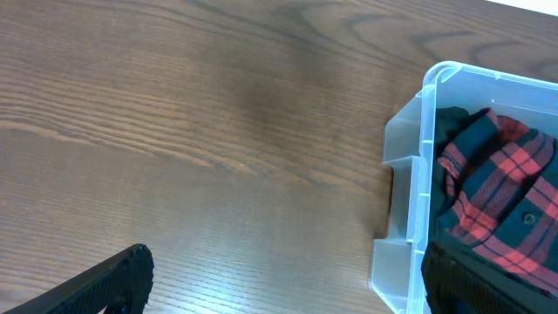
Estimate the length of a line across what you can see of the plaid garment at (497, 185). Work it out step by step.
Real span: about 16.7 cm
Opposite edges: (497, 117), (497, 264)
Span in pixels = 264 - 117 = 147 px
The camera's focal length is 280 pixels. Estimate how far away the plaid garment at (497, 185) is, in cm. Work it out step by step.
Distance = focal length * real span / span in pixels = 280 * 16.7 / 147 = 31.8 cm
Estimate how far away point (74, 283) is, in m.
0.068
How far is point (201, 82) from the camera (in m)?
0.390
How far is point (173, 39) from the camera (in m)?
0.397
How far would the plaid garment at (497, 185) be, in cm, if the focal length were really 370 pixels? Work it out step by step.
Distance = focal length * real span / span in pixels = 370 * 16.7 / 147 = 42.0 cm
